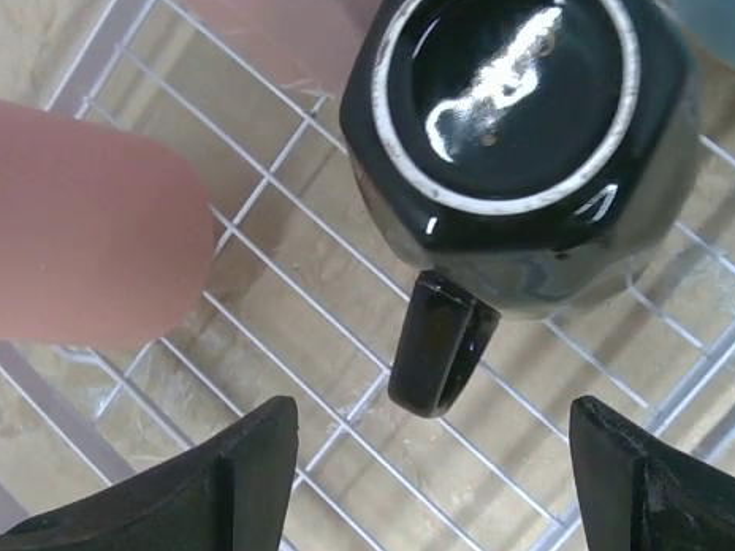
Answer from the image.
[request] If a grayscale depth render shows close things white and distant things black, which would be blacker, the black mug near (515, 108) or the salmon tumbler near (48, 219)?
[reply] the salmon tumbler
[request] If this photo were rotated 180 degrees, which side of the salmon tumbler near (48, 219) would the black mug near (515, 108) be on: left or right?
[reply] left
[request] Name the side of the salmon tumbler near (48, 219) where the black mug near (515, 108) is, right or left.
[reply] right
